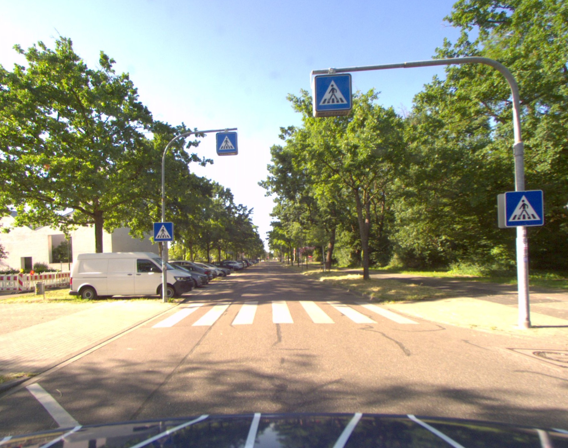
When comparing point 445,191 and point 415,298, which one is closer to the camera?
point 415,298

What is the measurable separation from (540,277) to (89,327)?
20795 millimetres

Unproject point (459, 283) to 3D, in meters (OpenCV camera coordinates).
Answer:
(9.14, 3.19, 16.32)

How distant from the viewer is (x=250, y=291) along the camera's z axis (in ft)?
50.6

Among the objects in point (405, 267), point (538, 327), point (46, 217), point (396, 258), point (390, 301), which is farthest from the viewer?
point (396, 258)

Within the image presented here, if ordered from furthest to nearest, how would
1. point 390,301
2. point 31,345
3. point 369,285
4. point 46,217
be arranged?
point 46,217 > point 369,285 > point 390,301 > point 31,345

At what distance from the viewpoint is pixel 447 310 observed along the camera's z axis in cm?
946

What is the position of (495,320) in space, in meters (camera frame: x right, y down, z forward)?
(5.38, 2.52, 7.93)

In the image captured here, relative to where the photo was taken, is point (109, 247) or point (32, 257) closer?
point (109, 247)

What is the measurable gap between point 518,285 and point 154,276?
1577 centimetres

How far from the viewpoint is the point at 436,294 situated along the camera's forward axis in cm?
1196

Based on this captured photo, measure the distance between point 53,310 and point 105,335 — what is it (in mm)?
5227

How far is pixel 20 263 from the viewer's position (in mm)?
42157

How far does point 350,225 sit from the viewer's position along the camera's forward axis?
41.1 m

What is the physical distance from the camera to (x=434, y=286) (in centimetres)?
1541

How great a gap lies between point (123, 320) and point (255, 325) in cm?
437

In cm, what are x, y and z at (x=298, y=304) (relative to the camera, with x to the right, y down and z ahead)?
(51, 299, 1089)

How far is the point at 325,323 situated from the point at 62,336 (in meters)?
6.53

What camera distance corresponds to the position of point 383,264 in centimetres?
3614

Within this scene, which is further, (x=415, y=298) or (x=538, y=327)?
(x=415, y=298)

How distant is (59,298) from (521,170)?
25330mm

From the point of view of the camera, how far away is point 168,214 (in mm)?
27042

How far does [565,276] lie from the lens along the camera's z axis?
16.5 metres
